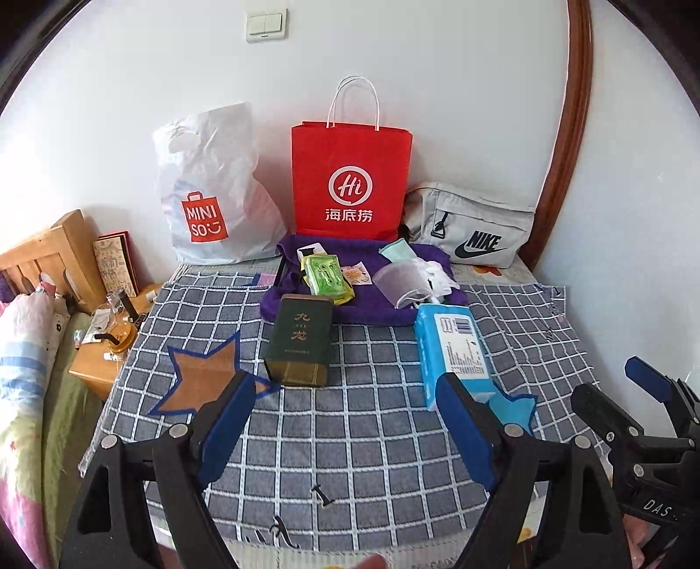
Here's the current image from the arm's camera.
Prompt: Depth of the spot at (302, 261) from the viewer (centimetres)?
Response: 44.3 centimeters

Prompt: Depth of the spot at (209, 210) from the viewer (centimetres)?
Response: 41.1 centimeters

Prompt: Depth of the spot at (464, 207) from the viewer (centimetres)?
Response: 52.5 centimeters

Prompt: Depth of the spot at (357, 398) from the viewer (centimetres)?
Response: 34.6 centimeters

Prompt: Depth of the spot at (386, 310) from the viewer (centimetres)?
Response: 42.6 centimeters

